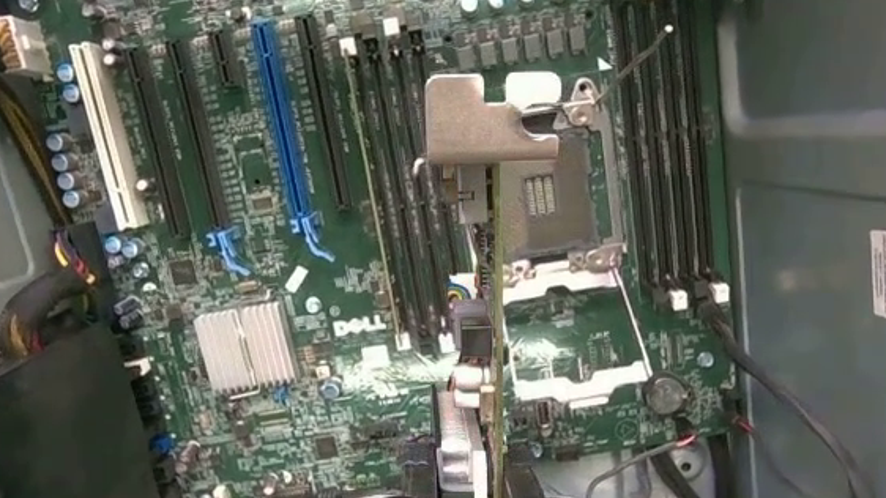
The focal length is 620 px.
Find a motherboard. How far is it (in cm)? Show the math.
Pixel: (235, 95)
Edge pixels: (102, 237), (717, 129)
Apparent size = √((717 - 102)² + (237 - 129)²) = 624 px
True size ≈ 30.6 cm
Distance from the camera = focal length × true size / apparent size = 620 × 30.6 / 624 = 30.4 cm
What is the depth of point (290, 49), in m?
0.290
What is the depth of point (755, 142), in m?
0.276
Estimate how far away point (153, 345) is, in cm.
32.0
